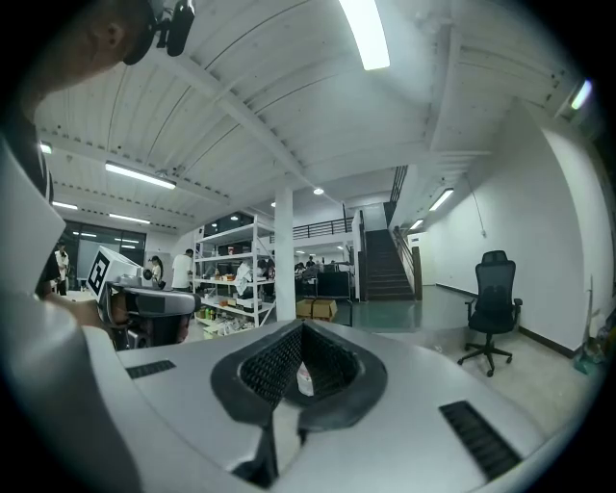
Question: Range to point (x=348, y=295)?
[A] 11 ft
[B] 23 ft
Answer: A

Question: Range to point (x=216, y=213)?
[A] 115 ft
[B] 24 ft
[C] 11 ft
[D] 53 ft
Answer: C

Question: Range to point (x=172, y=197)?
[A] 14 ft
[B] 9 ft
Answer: B

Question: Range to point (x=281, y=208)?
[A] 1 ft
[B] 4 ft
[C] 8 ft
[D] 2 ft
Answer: C

